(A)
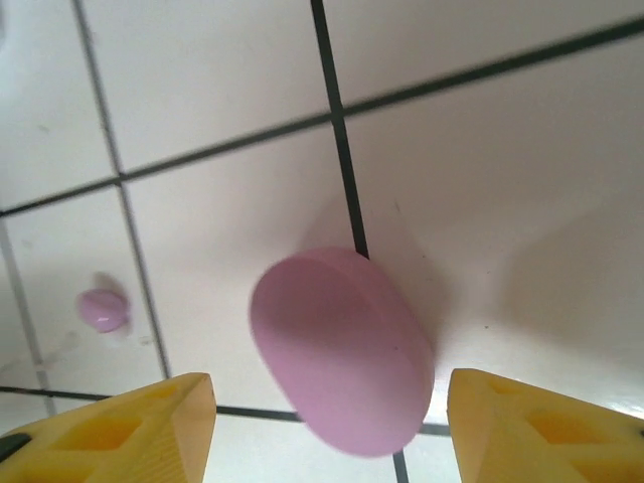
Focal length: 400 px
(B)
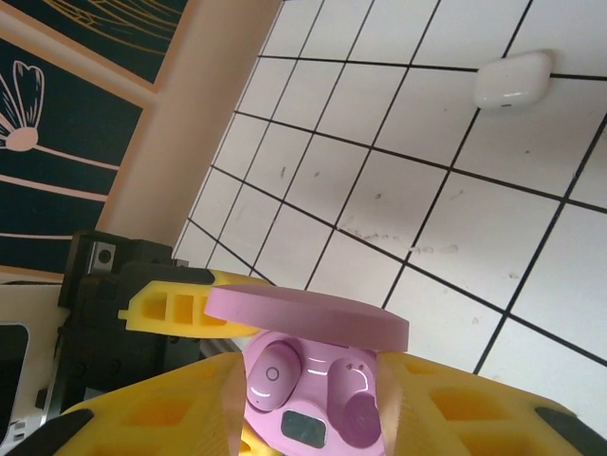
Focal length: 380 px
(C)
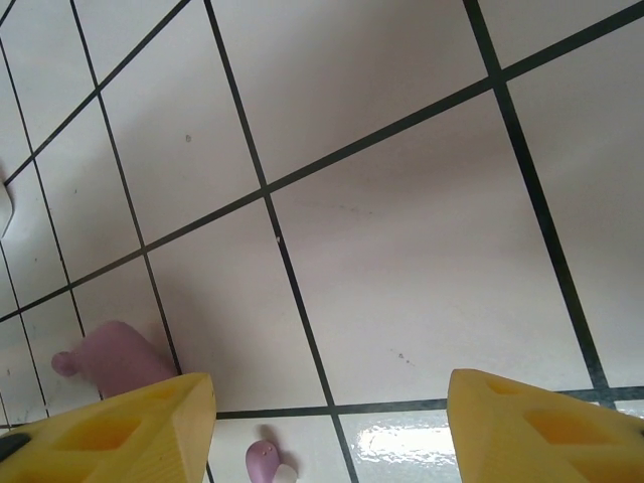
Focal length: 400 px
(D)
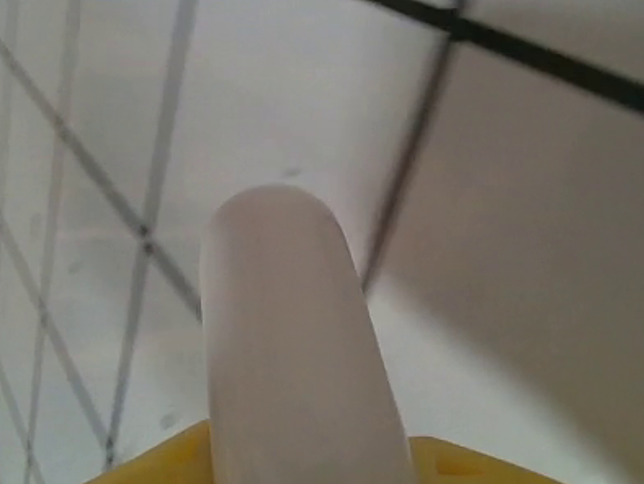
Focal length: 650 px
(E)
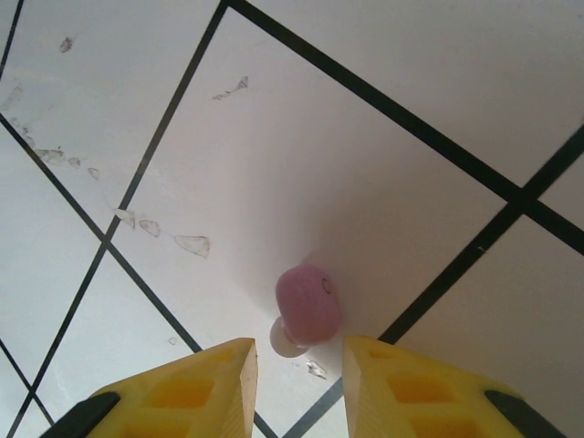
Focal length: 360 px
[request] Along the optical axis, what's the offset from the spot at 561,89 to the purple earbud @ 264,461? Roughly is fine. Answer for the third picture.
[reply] The gap is 71 mm.
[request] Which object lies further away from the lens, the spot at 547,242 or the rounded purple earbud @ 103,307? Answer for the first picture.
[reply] The rounded purple earbud @ 103,307 is farther.
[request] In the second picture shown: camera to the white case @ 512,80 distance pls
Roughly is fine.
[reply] Roughly 321 mm from the viewpoint.
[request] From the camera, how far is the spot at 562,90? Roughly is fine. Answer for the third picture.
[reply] I'd say 113 mm.
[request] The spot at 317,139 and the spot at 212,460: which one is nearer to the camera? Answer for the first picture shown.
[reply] The spot at 317,139, it seems.
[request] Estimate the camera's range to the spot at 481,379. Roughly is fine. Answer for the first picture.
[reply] That's 83 mm.
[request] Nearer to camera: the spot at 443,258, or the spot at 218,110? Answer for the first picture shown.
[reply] I'd say the spot at 443,258.
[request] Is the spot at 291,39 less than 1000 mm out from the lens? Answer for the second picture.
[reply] yes
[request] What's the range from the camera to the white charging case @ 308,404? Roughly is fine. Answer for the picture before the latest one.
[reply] About 68 mm.
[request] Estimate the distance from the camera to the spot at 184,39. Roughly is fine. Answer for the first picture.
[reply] Somewhere near 136 mm.
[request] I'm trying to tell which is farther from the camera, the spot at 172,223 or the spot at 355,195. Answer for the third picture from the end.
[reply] The spot at 172,223 is farther.
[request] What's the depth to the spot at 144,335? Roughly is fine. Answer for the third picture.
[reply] Maybe 242 mm.
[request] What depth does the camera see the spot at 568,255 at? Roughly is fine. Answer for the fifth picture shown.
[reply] Somewhere near 76 mm.
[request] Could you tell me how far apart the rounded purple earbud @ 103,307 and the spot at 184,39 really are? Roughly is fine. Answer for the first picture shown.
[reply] They're about 112 mm apart.
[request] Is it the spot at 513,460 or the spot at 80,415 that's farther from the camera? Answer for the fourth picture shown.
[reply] Looks like the spot at 80,415.
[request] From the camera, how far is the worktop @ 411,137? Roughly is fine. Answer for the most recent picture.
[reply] Estimated at 89 mm.
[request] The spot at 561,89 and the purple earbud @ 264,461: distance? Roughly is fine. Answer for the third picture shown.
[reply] Close to 188 mm.
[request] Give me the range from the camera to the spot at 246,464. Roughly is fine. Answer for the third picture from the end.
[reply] Its depth is about 187 mm.
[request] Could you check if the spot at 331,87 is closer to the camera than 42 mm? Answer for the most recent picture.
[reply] no
